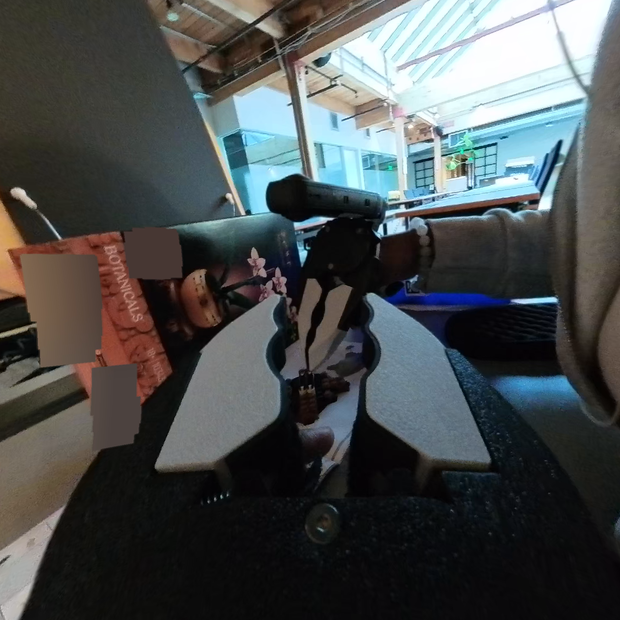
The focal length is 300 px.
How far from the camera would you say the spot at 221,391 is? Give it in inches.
Around 3.2 in
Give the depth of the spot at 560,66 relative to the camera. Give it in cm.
Around 454.0 cm
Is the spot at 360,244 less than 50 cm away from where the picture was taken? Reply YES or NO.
YES
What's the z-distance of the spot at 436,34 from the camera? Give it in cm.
Around 469.5 cm
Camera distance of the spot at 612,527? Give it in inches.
Around 5.7 in
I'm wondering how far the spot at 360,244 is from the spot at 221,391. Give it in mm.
Around 220 mm
